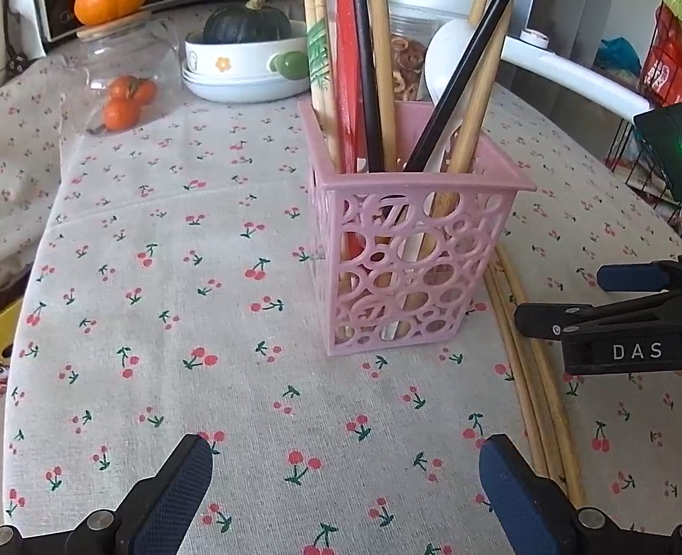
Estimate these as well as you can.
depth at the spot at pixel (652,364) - 12 centimeters
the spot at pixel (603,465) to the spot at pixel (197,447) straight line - 19 centimeters
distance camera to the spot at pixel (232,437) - 15 centimeters
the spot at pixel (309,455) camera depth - 15 centimeters
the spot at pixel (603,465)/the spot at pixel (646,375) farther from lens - the spot at pixel (646,375)
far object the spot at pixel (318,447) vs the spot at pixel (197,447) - the spot at pixel (318,447)
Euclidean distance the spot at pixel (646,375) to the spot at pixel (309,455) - 22 centimeters
